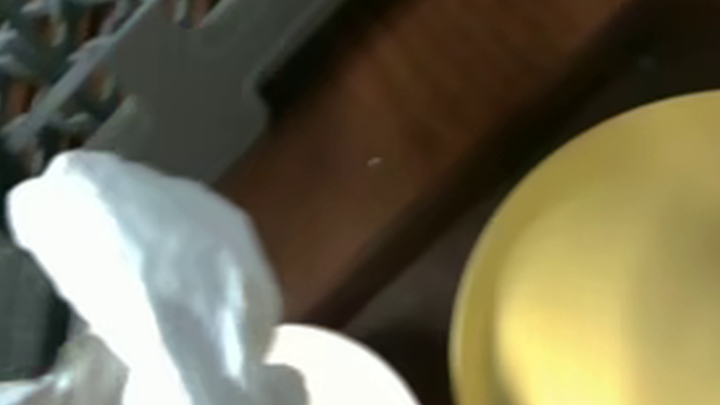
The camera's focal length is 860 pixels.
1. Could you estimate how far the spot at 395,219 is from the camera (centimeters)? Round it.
36cm
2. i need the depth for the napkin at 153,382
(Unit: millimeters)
98mm
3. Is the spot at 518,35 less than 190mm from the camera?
No
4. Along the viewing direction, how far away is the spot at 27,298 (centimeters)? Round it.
10cm
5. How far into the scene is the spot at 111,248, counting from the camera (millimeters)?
94mm
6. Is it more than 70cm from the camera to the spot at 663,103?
No
